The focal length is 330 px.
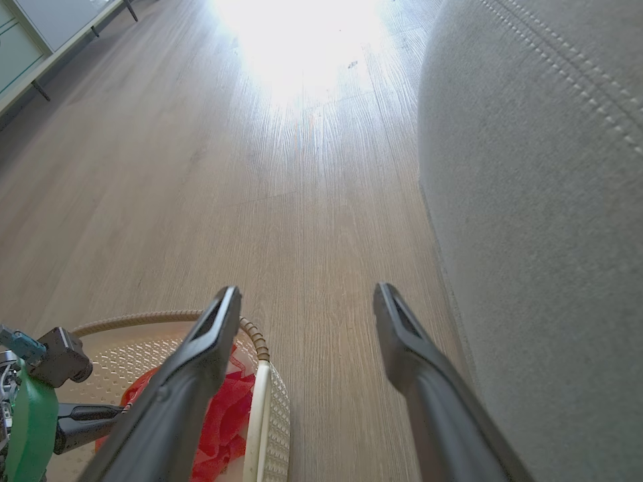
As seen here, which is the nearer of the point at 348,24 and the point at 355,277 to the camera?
the point at 355,277

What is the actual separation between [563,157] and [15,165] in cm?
157.3

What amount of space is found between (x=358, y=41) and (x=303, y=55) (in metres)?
0.170

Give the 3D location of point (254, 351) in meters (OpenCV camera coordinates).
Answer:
(-0.064, 0.105, 0.313)

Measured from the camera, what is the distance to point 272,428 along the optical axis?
0.948 feet

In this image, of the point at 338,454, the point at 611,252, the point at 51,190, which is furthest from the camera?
the point at 51,190

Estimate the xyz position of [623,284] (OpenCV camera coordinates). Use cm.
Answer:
(10.7, 1.6, 12.1)

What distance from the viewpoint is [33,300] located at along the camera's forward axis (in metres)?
0.658

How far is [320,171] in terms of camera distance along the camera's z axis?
672 mm

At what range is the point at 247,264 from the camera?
0.567 m

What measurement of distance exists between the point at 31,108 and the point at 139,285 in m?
1.540

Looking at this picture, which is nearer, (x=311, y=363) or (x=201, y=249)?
(x=311, y=363)

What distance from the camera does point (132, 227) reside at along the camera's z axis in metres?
0.716

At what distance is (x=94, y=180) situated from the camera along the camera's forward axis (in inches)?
35.25

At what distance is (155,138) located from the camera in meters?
0.950

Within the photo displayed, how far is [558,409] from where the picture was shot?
0.524ft

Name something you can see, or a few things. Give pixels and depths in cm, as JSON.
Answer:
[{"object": "floor", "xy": [250, 201], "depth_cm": 66.7}, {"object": "strong white glare", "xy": [304, 40], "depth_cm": 109.1}, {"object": "pale cabinet", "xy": [43, 20], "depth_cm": 125.1}]

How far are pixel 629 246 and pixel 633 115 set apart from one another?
0.049 metres
